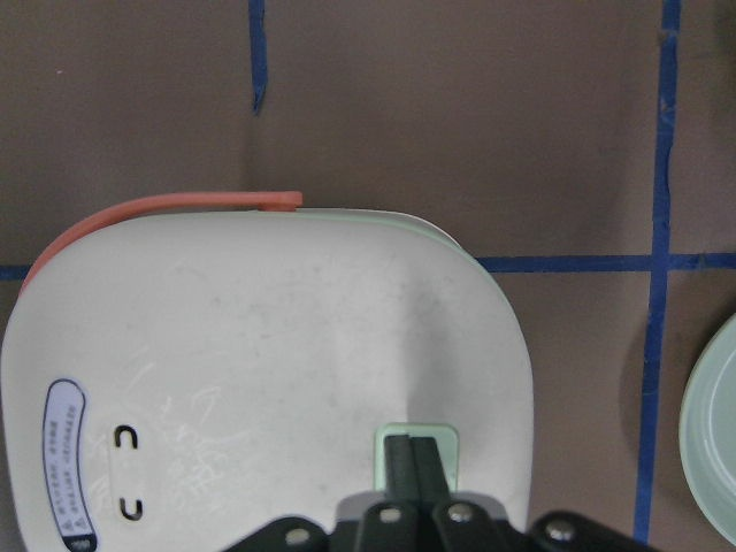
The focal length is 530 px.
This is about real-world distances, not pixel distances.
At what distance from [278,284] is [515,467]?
0.311 feet

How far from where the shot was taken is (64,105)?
0.346 m

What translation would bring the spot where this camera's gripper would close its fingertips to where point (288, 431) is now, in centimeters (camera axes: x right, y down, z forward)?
(-3.8, -1.0, 0.6)

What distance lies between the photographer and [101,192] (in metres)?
0.353

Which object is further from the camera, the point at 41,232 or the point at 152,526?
the point at 41,232

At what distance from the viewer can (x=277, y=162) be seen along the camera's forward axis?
1.109 ft

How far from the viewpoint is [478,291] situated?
167 millimetres

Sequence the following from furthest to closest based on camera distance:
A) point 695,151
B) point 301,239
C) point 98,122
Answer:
point 98,122
point 695,151
point 301,239

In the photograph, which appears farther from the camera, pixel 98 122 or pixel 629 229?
pixel 98 122

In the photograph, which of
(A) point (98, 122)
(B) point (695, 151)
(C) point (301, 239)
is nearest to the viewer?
(C) point (301, 239)

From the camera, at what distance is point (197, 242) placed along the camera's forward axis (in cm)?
16.8

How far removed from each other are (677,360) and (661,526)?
0.115 meters

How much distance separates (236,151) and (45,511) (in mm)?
226

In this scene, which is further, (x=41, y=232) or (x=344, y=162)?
(x=41, y=232)

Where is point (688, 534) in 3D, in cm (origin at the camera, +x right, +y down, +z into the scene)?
(20.9, 17.5, 35.2)

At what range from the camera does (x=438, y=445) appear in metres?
0.163

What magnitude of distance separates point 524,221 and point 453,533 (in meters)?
0.250

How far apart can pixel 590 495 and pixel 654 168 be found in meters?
0.215

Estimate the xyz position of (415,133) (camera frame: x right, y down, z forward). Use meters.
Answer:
(0.025, -0.085, 0.327)

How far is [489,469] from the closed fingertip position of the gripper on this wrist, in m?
0.026

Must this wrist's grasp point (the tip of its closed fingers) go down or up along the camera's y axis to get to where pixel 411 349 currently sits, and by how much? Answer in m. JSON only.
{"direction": "up", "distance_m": 0.037}

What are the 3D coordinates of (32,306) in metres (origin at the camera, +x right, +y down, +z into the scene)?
(-0.113, 0.011, 0.175)

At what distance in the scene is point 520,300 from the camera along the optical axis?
0.337 meters

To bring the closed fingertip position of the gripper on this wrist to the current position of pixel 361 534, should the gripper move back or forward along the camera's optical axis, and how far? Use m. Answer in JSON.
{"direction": "back", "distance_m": 0.051}

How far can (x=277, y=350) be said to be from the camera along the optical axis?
0.534 ft

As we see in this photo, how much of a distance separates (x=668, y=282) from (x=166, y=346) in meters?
0.294

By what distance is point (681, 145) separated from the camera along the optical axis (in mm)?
313
